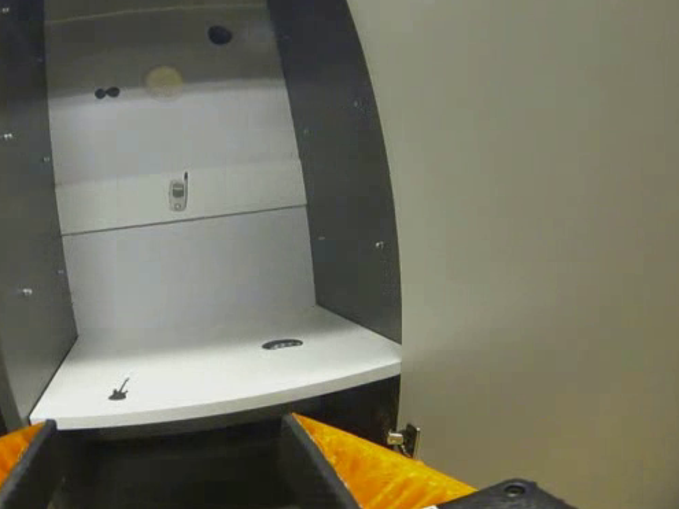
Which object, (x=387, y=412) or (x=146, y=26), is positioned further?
(x=146, y=26)

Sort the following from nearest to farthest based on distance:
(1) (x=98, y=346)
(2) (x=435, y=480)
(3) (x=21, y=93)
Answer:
1. (2) (x=435, y=480)
2. (3) (x=21, y=93)
3. (1) (x=98, y=346)

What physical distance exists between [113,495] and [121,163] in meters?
0.481

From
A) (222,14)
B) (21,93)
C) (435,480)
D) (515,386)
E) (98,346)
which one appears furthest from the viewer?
(222,14)

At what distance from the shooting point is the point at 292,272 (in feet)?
2.026

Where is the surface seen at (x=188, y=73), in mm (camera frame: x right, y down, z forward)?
(-194, -289, 537)

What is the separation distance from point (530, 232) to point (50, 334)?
430 mm

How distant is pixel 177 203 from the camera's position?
544 millimetres

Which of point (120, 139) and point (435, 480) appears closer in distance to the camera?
point (435, 480)

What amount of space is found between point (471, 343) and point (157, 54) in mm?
559

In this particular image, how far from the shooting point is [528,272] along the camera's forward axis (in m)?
0.252

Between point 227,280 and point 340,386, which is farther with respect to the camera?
point 227,280

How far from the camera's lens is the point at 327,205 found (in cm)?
54.1

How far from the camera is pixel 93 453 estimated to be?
46.9cm

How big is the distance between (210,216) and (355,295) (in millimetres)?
229

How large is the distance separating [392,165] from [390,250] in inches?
3.48

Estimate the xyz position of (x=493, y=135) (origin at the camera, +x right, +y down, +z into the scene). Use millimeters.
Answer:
(103, -81, 260)

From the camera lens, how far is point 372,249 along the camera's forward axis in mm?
445

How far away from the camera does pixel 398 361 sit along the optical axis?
37.8 centimetres

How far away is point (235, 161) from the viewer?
570 millimetres

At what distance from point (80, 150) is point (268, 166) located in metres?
0.260

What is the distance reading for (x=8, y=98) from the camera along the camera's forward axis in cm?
29.8

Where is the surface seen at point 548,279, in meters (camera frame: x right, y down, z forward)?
(0.125, 0.017, 0.238)
